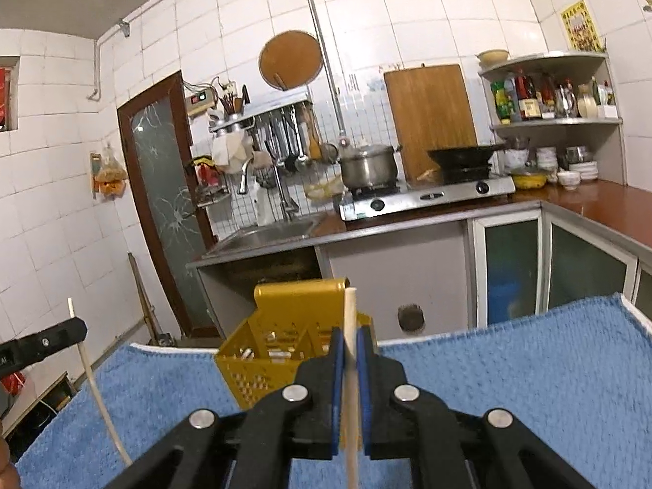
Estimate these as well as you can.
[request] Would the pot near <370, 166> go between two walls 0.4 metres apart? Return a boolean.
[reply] true
